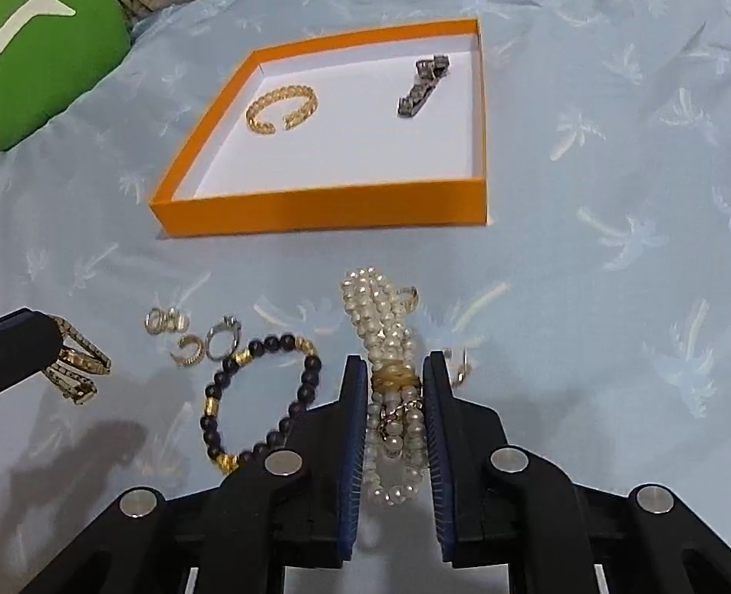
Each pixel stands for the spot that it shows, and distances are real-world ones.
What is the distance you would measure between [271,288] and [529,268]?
0.14 metres

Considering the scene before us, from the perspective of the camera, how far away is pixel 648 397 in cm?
17.1

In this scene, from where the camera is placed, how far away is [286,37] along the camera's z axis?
0.45 metres

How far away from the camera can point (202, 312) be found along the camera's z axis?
259 mm

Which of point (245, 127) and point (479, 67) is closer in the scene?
point (479, 67)

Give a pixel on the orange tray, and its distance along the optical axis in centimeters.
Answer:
(317, 207), 25.7 centimeters

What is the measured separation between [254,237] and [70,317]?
148mm

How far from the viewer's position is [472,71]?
33.7 centimetres

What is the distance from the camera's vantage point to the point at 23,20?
1.587 ft

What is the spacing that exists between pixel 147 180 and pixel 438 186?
0.26 meters

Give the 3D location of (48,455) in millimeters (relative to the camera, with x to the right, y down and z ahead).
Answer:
(-188, 97, 225)

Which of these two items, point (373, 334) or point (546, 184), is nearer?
point (373, 334)

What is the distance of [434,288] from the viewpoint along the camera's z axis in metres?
0.23

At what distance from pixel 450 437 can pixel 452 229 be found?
0.580 feet

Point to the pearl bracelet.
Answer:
(386, 353)

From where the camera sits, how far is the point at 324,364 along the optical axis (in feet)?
0.73

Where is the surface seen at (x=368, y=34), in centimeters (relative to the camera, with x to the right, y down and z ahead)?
(0.0, -22.2, 36.1)

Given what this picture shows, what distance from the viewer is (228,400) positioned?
0.22 m

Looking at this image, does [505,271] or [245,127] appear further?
[245,127]
